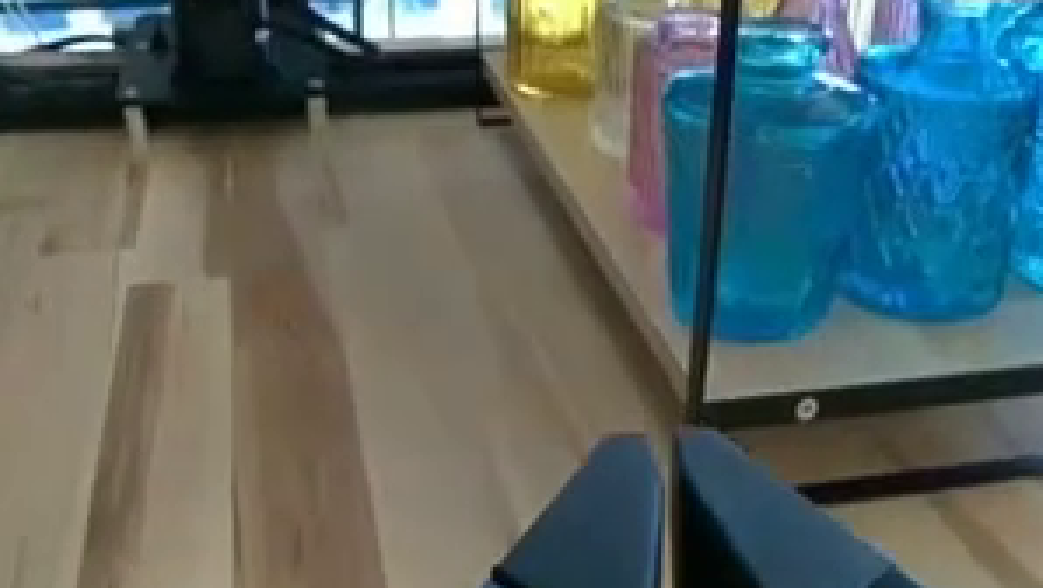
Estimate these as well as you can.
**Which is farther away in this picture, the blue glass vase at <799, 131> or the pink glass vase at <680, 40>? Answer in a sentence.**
It's the pink glass vase.

